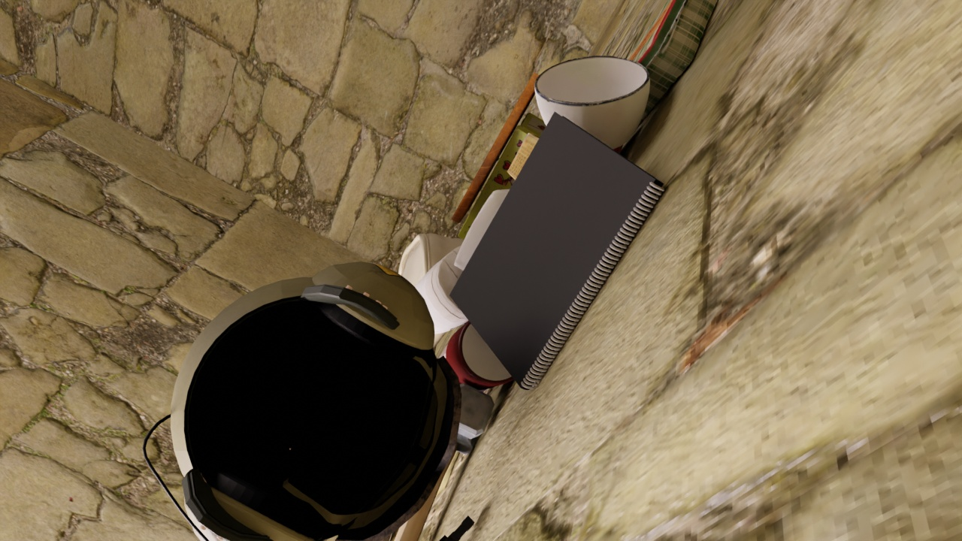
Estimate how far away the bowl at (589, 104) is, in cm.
71.8
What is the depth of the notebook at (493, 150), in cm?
104.6
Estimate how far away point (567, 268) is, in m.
0.603
